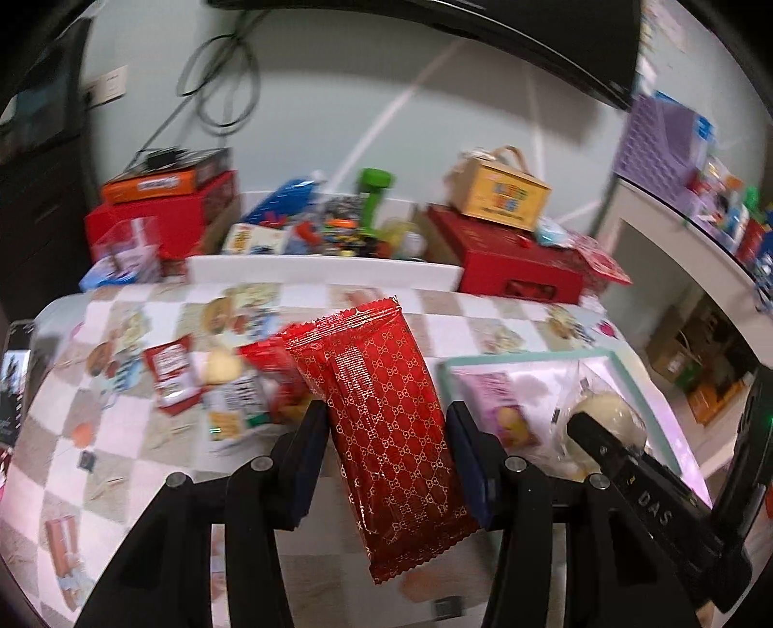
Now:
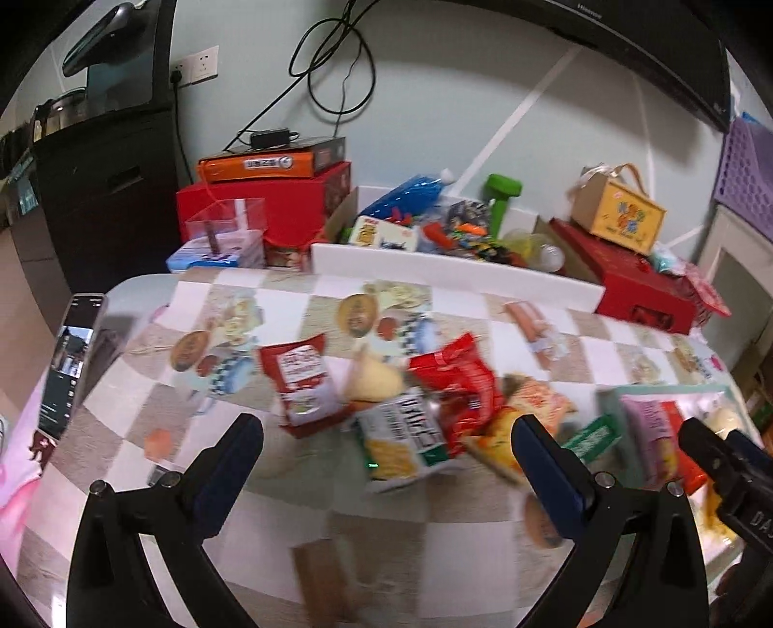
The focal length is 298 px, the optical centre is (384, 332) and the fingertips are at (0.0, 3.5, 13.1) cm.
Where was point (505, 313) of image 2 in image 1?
[346, 301]
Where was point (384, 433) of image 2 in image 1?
[222, 406]
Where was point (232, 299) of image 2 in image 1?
[128, 312]
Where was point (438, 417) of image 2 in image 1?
[266, 392]
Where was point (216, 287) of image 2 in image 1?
[117, 303]
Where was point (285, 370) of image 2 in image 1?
[158, 365]
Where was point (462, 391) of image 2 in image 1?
[277, 370]
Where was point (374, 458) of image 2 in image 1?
[215, 425]
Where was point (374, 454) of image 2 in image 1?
[215, 422]
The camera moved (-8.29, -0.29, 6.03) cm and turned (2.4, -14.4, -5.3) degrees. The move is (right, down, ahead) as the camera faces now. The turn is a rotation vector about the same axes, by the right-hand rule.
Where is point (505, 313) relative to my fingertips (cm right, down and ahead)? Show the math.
Match in image 1: (346, 301)
Lens distortion: too large to triangulate
Depth by eye ≈ 30.7 cm
Right of the camera ≈ 13.2 cm
Down from the camera ≈ -2.1 cm
Offset = (right, down, depth) - fingertips = (13.2, -2.1, 30.7) - (0.0, 3.5, 13.1) = (13.2, -5.6, 17.6) cm
Is that point where the fingertips would close? no
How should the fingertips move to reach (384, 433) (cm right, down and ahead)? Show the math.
Match in image 1: (222, 406)
Lens distortion: too large to triangulate
Depth by eye ≈ 18.2 cm
Right of the camera ≈ 0.0 cm
Down from the camera ≈ 6.4 cm
Offset = (right, down, depth) - fingertips = (0.0, 6.4, 18.2) - (0.0, 3.5, 13.1) = (0.0, 2.9, 5.1) cm
Is that point where the fingertips would close? no
